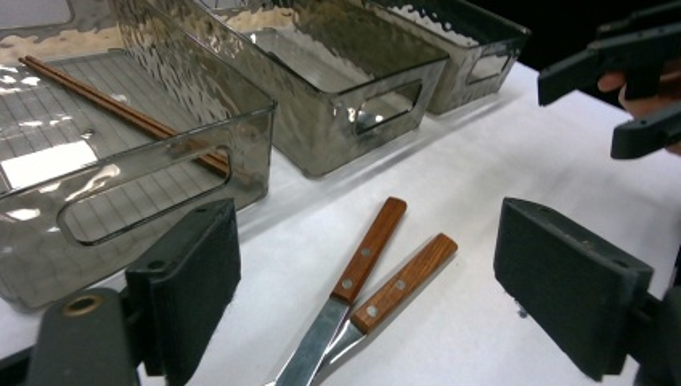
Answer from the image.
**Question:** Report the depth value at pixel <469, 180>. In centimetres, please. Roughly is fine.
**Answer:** 31 cm.

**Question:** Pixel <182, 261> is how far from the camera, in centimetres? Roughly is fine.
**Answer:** 7 cm.

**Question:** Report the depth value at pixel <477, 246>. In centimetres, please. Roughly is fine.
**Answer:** 26 cm.

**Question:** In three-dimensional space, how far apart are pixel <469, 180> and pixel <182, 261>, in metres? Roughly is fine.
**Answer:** 0.29 m.

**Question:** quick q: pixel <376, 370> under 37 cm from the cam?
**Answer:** Yes.

